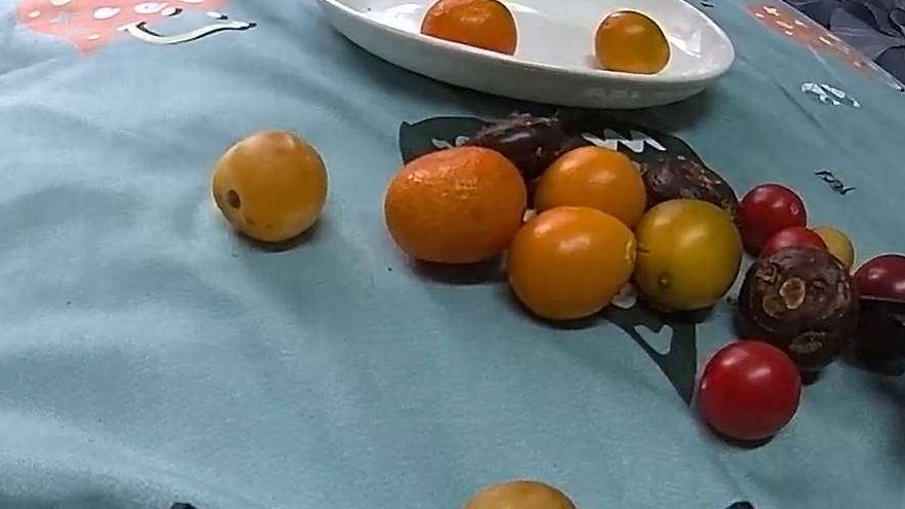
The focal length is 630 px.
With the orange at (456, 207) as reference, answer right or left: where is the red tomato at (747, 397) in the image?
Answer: right
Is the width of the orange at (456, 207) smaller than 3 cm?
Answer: No
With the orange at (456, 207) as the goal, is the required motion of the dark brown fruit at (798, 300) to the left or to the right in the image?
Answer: left
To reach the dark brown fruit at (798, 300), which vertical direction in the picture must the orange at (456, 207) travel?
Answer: down
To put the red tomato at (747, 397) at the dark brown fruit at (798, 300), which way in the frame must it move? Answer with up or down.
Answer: up
